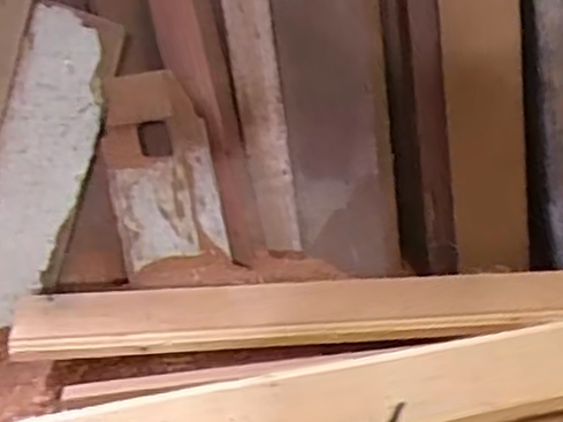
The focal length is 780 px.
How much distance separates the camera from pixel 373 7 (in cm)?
109.7

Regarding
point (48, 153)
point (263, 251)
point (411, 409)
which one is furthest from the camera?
point (263, 251)

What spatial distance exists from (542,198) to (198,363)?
52.0 centimetres

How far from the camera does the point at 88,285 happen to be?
998 millimetres

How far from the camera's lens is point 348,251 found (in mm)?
1034

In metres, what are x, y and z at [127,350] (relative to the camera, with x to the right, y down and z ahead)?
(-0.169, 0.153, 0.864)

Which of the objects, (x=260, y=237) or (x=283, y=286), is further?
(x=260, y=237)

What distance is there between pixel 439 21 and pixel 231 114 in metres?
0.31

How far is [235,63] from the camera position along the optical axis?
3.226ft

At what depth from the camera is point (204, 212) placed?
1.00m

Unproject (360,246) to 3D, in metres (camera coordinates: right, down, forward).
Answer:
(0.106, 0.047, 1.037)

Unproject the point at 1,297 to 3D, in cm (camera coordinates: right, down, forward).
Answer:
(-33.6, 10.4, 94.8)

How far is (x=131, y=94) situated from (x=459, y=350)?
1.604ft

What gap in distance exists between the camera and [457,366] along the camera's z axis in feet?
2.56

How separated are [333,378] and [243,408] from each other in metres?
0.09

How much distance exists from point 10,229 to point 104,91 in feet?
0.65

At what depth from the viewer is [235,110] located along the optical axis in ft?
3.31

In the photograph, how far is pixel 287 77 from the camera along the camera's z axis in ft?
3.38

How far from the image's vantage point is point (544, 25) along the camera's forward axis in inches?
38.18

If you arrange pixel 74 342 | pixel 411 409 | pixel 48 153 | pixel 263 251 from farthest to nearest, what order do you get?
pixel 263 251 → pixel 48 153 → pixel 74 342 → pixel 411 409

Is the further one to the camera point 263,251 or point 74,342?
point 263,251

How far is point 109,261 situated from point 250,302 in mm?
201
